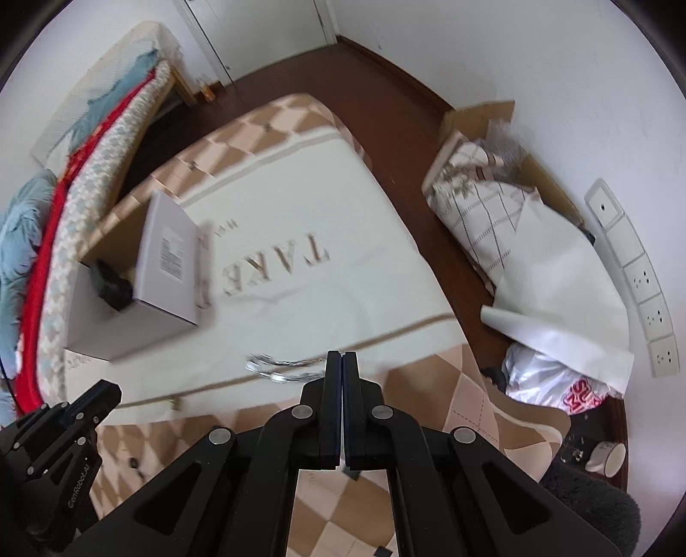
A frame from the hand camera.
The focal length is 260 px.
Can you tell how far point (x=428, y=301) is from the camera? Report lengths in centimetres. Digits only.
18.3
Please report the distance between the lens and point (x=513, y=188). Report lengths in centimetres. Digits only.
49.8
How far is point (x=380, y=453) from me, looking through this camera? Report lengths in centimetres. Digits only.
6.6
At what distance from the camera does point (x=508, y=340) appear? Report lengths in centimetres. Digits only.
54.0
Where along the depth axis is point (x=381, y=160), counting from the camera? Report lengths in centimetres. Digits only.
81.9
